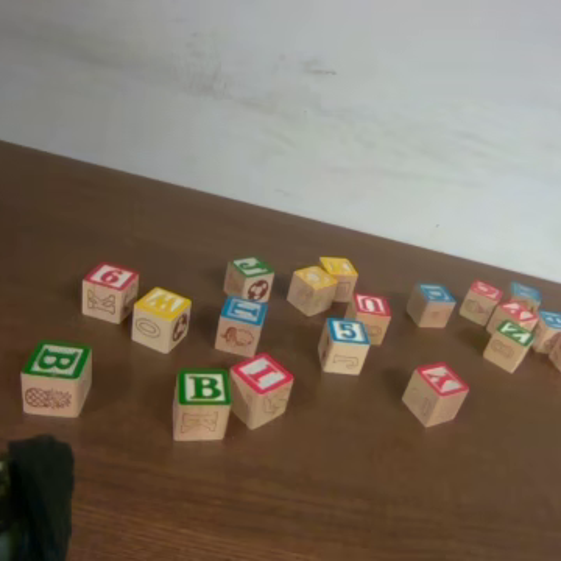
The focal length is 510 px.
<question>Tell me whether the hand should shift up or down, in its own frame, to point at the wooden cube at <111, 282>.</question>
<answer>down</answer>
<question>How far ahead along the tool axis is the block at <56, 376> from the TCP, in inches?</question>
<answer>about 6.1 in</answer>
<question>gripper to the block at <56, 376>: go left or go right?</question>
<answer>left</answer>
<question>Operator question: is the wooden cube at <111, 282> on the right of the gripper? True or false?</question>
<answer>false</answer>
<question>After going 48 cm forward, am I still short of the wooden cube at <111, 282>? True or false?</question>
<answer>false</answer>
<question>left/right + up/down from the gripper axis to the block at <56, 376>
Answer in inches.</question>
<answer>5.7 in left, 3.8 in down</answer>
